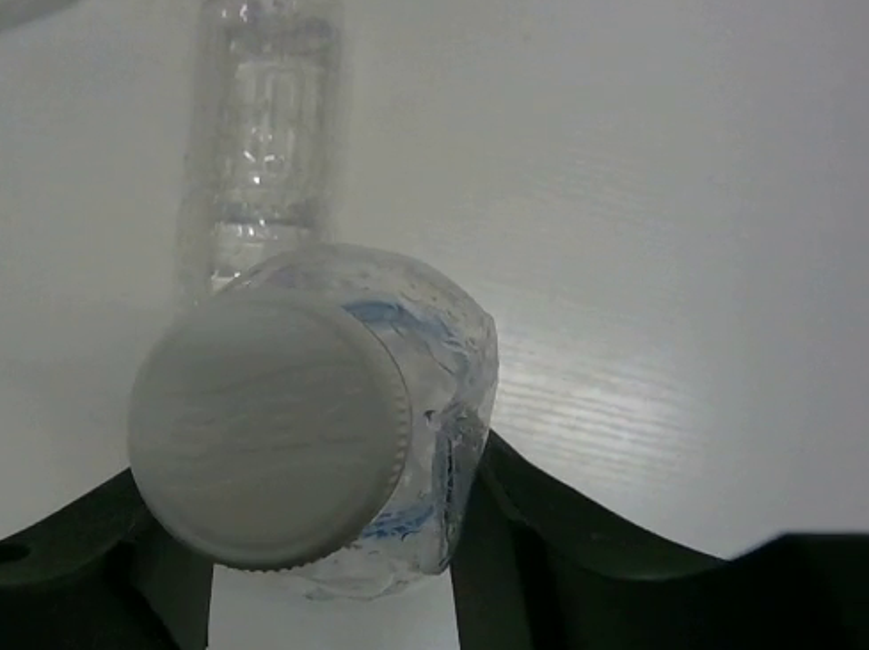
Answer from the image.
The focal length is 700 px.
Is the white cap near (x=272, y=423)'s width bigger than 6 cm? Answer yes or no.
No.
